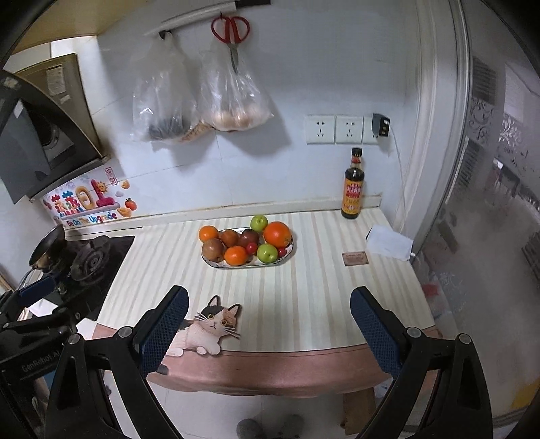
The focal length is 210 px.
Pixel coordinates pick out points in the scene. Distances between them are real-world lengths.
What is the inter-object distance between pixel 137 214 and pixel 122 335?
0.887 meters

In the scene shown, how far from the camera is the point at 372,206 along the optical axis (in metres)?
0.736

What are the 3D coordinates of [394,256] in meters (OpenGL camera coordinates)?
(0.377, -0.080, -0.548)

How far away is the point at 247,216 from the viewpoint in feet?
2.515

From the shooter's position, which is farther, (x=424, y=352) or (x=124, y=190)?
(x=124, y=190)

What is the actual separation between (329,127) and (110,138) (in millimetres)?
738

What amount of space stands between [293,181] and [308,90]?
0.306m

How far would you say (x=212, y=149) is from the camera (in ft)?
1.973

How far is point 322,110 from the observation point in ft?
1.688

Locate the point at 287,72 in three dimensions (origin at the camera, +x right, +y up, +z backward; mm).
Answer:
(46, 415, -437)

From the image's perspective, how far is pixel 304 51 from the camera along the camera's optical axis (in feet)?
1.282

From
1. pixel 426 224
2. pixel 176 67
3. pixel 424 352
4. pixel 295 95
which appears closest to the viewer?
pixel 424 352

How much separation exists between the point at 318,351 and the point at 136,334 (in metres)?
0.432

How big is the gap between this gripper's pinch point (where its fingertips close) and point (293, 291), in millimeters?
417

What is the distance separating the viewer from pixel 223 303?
0.515 m

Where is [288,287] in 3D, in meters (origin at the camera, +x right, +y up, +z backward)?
(0.049, -0.151, -0.534)

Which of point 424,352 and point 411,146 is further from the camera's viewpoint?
point 411,146

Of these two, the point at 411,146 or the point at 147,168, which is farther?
the point at 147,168

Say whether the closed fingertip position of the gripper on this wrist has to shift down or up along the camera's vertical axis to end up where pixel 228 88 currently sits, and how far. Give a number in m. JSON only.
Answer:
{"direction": "up", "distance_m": 0.363}

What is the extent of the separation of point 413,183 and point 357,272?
1.086 feet

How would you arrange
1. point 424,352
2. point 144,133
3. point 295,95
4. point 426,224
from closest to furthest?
1. point 424,352
2. point 144,133
3. point 295,95
4. point 426,224

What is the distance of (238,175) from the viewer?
26.37 inches

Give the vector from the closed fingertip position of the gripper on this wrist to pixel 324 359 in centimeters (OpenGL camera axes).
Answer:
(11.7, -24.6, -25.1)

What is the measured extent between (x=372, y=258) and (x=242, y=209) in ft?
1.550

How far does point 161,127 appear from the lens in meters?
0.431

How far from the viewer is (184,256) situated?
0.651 meters

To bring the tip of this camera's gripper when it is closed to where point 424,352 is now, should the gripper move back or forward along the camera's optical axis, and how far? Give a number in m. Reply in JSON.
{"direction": "back", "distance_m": 0.077}
